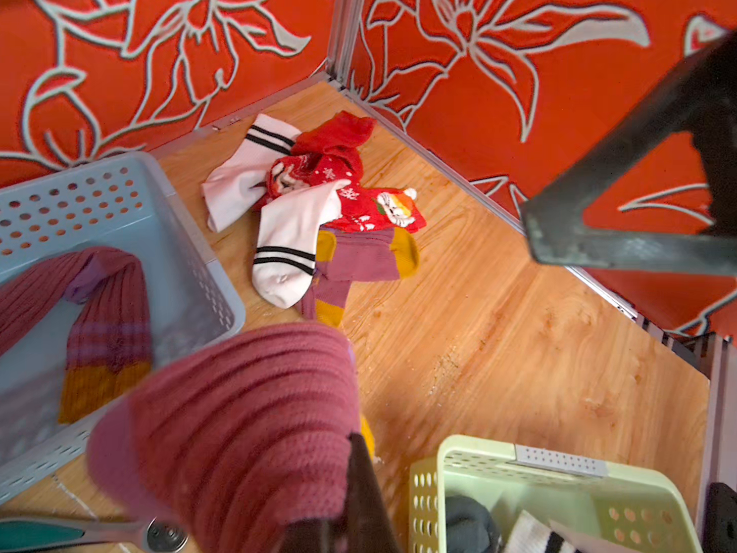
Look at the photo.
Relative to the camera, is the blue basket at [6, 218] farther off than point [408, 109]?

Nope

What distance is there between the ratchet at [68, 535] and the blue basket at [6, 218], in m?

About 0.248 meters.

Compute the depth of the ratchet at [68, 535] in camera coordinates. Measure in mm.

Depth: 233 millimeters.

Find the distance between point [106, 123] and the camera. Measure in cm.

36.9 centimeters, roughly.

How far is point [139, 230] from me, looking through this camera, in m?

Close to 0.359 meters.

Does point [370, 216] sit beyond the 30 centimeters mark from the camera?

Yep

